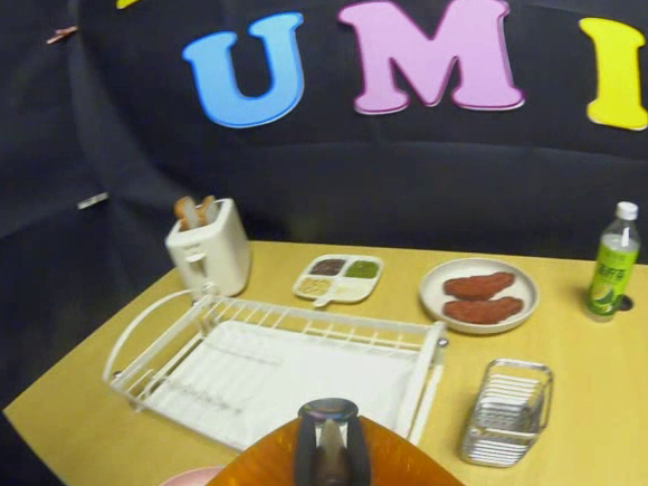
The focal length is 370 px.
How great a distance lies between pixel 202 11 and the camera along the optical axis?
27.48 inches

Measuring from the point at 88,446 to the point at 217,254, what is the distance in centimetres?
44.9

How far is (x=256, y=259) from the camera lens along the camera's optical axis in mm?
863

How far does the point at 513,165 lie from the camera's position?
681mm

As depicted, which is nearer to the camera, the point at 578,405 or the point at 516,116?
the point at 578,405

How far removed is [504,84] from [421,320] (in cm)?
55.1

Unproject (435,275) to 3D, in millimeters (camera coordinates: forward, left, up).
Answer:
(648, -204, -66)

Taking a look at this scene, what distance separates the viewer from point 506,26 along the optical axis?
1.754 ft

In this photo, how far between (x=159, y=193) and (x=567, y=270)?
1102mm

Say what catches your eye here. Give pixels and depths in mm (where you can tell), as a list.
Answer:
- spoon [330, 466]
- orange plate [416, 476]: 85 mm

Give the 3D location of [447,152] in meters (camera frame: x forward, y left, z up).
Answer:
(0.718, -0.255, 0.222)

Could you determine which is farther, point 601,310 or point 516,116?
point 516,116

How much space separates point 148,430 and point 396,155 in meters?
0.745

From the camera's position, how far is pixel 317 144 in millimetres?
807

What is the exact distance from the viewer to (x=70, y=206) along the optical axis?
3.090 feet

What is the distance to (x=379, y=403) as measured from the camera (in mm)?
408

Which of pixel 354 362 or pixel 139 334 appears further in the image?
pixel 139 334

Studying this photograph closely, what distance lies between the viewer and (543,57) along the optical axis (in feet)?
1.777
